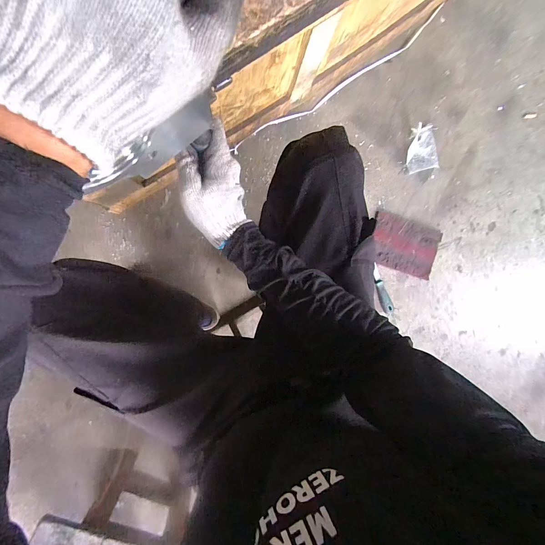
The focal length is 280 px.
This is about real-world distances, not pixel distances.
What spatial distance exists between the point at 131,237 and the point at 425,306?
0.86 m

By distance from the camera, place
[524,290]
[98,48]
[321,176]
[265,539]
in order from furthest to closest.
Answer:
[524,290] > [321,176] > [265,539] > [98,48]

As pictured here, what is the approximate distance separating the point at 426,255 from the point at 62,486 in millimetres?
1212

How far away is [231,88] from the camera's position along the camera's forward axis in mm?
536

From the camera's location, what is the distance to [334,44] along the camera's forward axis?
1.982 ft

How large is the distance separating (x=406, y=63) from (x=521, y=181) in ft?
1.59

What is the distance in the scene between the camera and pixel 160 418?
39.7cm

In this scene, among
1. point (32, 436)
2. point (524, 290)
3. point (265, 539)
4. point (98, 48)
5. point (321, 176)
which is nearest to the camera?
point (98, 48)

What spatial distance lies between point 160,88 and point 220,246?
0.22 metres

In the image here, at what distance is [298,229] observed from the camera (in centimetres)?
38.1

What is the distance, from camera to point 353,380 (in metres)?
0.33

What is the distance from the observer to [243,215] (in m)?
0.35

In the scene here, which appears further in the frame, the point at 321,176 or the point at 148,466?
the point at 148,466

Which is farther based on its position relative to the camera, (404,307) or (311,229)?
(404,307)

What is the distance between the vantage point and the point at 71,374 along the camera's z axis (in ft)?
1.17

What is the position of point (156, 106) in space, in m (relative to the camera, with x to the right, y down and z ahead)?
(-0.052, -0.074, 0.127)

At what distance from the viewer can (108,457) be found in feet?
2.60

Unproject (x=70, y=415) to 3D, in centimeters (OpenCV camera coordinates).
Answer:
(-54.7, 38.6, 77.1)

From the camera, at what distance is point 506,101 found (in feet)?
2.75

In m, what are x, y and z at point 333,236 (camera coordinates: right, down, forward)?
(0.082, -0.048, 0.380)

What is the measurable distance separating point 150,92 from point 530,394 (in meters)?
1.18

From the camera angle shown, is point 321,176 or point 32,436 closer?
point 321,176

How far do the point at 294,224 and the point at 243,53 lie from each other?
0.637 feet
